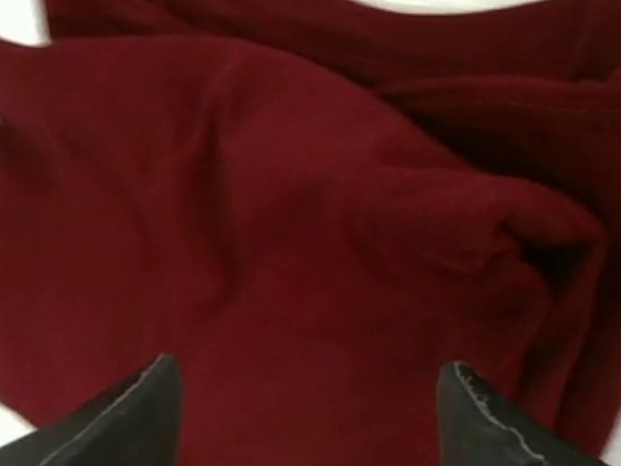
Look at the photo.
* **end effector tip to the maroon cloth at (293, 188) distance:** 75mm.
